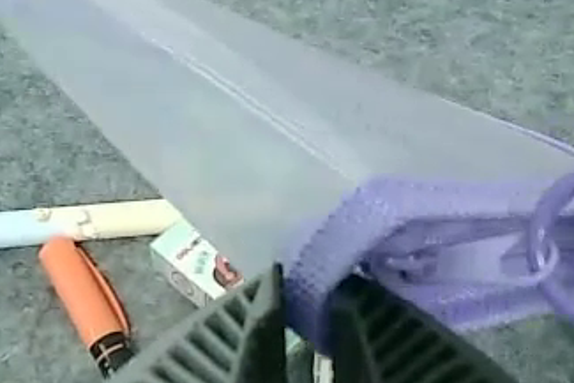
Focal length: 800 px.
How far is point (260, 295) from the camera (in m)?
0.116
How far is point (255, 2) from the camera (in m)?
0.360
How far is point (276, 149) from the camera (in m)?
0.140
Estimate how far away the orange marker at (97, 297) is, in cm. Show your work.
Physical size ≈ 1.6 cm
Endpoints: (68, 314), (114, 288)
Size in the image = sqrt((114 - 68)^2 + (314 - 288)^2) = 53 px
Depth = focal length * physical size / size in the image = 800 * 1.6 / 53 = 24.2 cm
